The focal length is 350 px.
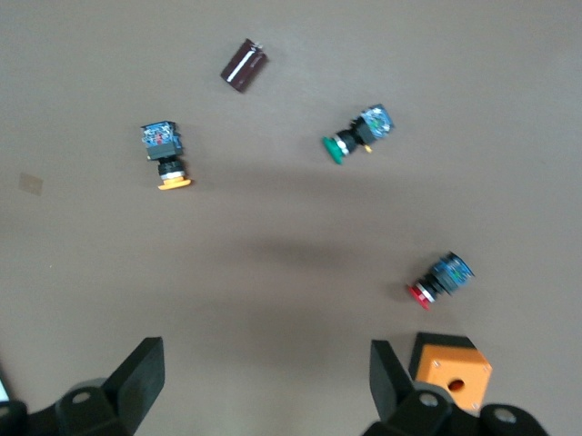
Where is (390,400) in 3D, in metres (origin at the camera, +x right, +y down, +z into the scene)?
(0.033, 0.061, 0.117)

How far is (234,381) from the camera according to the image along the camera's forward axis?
0.53 metres

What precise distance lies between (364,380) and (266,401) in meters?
0.15

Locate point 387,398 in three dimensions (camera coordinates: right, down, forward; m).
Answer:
(0.032, 0.061, 0.119)

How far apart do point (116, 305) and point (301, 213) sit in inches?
11.68

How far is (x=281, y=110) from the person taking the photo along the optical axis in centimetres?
42.4

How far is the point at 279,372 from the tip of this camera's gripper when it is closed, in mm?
400

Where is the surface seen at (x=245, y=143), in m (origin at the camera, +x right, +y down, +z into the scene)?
(-0.060, -0.095, 0.435)

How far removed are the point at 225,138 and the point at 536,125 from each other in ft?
1.24

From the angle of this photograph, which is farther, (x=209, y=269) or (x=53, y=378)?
(x=53, y=378)

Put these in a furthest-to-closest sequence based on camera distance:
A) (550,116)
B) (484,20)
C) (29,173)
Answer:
(29,173), (550,116), (484,20)

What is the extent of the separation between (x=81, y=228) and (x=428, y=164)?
1.516ft

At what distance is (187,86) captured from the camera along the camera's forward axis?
0.42 meters

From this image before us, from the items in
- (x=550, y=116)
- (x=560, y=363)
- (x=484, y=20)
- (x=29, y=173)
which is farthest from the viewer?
(x=560, y=363)

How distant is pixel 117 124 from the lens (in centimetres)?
43.2

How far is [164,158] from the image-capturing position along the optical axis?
1.385 feet

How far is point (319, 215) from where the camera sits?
1.503ft

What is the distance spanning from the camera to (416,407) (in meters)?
0.10

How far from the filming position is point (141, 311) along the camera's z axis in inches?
19.75

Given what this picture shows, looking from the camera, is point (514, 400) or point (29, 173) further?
point (514, 400)

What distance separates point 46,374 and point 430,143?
0.65m

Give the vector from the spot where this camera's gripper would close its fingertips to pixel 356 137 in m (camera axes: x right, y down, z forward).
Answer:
(0.085, -0.155, 0.247)

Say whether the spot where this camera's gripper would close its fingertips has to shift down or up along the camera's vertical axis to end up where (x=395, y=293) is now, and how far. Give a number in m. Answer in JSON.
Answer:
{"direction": "down", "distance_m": 0.043}

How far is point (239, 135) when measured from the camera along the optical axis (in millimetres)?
433

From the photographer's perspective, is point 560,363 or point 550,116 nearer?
point 550,116

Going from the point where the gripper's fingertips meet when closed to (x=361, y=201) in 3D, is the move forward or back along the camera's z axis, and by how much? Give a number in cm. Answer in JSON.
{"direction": "forward", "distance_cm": 28.8}

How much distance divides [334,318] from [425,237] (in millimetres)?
168
